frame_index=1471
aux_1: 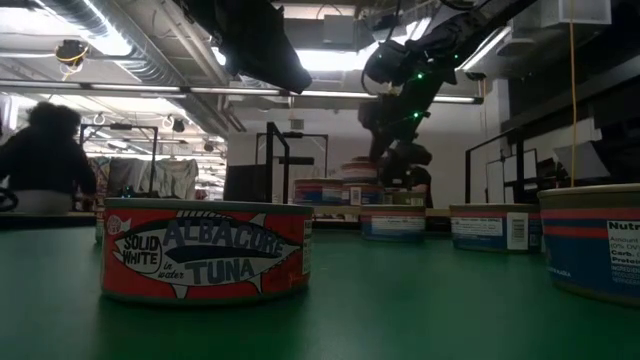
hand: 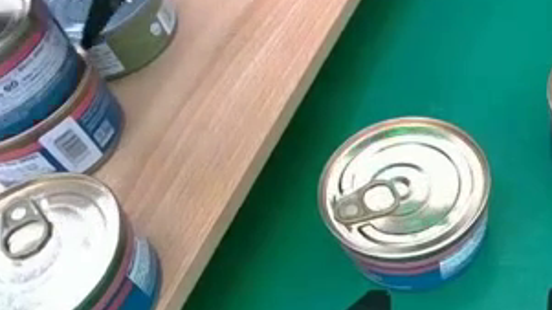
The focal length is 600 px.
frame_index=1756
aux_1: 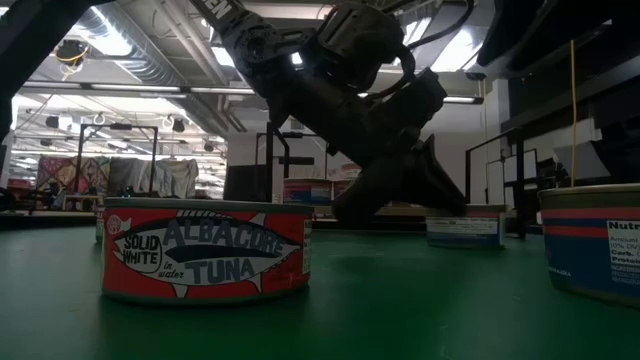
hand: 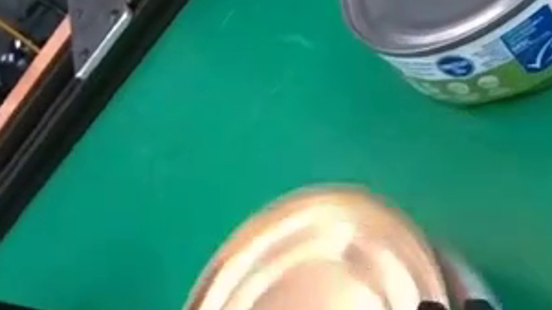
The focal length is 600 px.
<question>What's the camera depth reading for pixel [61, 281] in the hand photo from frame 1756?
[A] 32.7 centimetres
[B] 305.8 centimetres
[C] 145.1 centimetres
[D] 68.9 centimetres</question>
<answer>A</answer>
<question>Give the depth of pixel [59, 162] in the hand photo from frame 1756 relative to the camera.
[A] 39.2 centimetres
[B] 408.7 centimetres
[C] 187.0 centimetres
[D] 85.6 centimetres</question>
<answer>A</answer>
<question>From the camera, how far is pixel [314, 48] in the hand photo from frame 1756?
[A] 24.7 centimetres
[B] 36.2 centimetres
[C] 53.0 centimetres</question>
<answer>A</answer>
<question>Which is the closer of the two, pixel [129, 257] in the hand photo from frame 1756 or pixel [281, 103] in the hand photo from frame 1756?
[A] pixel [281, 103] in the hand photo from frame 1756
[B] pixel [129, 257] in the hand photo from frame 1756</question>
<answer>A</answer>
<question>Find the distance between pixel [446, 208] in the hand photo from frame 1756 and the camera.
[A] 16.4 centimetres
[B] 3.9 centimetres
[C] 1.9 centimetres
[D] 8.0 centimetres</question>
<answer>A</answer>
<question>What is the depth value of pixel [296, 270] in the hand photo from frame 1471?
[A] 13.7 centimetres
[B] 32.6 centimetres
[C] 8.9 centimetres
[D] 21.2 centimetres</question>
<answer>B</answer>
